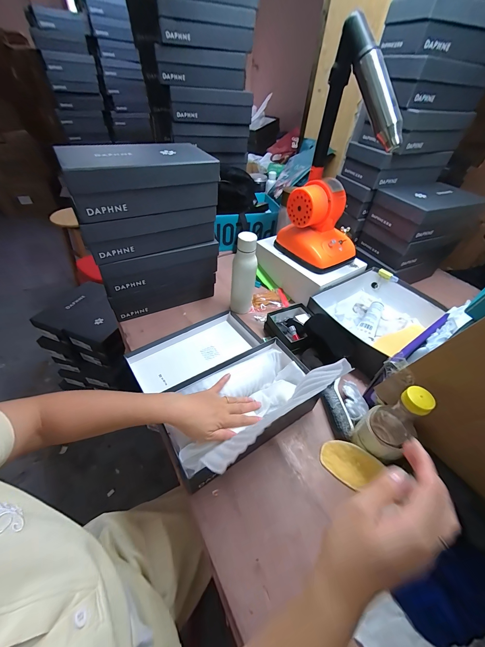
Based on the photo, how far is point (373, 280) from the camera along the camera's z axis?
837 millimetres

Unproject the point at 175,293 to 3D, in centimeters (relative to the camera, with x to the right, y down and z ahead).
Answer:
(-19.6, -8.7, 73.1)

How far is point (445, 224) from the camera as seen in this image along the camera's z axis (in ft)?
2.458

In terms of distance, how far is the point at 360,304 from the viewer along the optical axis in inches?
32.26

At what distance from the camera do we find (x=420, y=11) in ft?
1.929

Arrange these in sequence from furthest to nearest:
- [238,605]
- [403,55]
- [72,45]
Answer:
[72,45], [403,55], [238,605]

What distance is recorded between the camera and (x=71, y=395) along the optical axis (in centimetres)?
37.6

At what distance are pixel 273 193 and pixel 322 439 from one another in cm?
102.7

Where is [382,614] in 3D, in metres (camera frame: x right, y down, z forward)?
(0.193, 0.404, 0.349)

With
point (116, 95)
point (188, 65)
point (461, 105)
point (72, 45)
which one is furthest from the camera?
point (116, 95)

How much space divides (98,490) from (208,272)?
973 millimetres

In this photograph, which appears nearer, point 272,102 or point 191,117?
point 191,117

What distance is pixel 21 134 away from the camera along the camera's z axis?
1.910 m

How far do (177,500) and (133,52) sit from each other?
7.703 ft

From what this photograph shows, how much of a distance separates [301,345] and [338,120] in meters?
0.902

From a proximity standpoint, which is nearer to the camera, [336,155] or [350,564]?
[350,564]

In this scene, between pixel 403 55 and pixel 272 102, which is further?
pixel 272 102

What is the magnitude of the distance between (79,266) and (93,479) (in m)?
0.947

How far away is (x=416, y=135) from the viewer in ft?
2.269

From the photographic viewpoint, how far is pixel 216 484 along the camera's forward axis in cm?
44.3

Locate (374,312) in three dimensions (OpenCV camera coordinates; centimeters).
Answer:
(39.4, -3.3, 75.3)

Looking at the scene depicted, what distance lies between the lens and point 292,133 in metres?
1.272

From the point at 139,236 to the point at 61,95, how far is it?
5.585 feet
